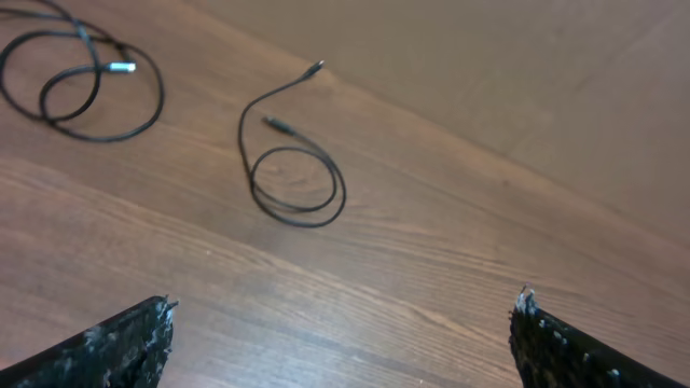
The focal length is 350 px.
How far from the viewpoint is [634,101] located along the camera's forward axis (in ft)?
1.888

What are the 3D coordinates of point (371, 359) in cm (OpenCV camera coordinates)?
(2.8, 17.9, 38.0)

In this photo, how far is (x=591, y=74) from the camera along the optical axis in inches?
21.88

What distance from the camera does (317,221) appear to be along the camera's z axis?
0.449m

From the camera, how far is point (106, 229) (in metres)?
0.347

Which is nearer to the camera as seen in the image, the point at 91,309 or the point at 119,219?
the point at 91,309

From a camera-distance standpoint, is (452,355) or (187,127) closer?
(452,355)

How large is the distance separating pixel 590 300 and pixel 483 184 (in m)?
0.253

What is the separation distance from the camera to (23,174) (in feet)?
1.131

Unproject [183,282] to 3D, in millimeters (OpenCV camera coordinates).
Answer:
(-162, 88, 348)

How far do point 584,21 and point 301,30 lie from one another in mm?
431

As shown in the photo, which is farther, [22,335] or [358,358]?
[358,358]

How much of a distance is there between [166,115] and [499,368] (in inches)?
20.84

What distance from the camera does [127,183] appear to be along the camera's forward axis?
380mm

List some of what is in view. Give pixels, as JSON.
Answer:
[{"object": "double-looped cable", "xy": [122, 67]}, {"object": "single-coil cable", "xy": [240, 138]}]

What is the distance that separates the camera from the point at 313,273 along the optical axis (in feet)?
1.339

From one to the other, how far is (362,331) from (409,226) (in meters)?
0.170

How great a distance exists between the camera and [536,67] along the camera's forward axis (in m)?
0.564
